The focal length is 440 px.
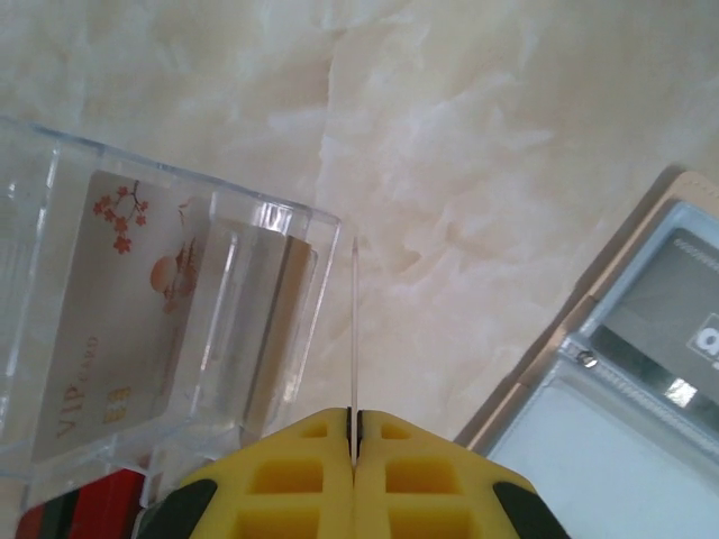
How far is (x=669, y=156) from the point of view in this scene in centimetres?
16.5

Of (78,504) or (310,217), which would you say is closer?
(78,504)

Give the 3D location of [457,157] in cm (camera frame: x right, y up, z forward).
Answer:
(4.2, 4.6, 17.7)

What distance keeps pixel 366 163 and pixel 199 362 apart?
0.107 meters

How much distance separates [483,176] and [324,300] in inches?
3.24

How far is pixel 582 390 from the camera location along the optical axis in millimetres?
171

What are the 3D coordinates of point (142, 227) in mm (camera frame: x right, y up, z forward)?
(-67, 15, 140)

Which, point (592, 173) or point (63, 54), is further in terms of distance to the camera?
point (63, 54)

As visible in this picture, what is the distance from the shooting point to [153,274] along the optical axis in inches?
5.90

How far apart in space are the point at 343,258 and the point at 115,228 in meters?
0.087

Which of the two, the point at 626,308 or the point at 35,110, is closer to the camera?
the point at 626,308

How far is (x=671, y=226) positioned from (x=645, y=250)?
0.013 m

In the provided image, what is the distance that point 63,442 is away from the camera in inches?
5.28

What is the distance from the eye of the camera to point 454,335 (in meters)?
0.180

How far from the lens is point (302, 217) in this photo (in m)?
0.188

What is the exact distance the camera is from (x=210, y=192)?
0.192 metres

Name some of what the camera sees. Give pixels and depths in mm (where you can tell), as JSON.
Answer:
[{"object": "pale card", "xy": [119, 326], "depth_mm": 142}, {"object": "orange card", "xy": [353, 326], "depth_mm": 186}, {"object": "clear box", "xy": [258, 231]}]

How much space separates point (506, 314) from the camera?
0.579 ft
